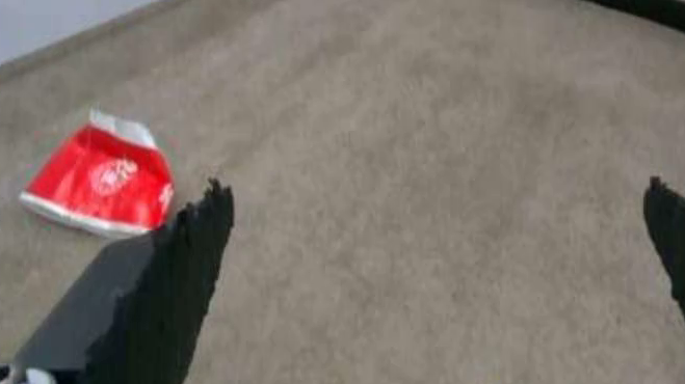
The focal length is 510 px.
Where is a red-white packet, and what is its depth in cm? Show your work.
Location: (104, 183)
Endpoints: (51, 157), (172, 195)
Size in the image = sqrt((172 - 51)^2 + (195 - 157)^2) = 127 px
Real size: about 15.1 cm
Depth = focal length * real size / size in the image = 510 * 15.1 / 127 = 60.6 cm
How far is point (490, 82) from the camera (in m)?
0.90
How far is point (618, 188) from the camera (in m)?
0.72
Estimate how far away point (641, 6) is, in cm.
116.1
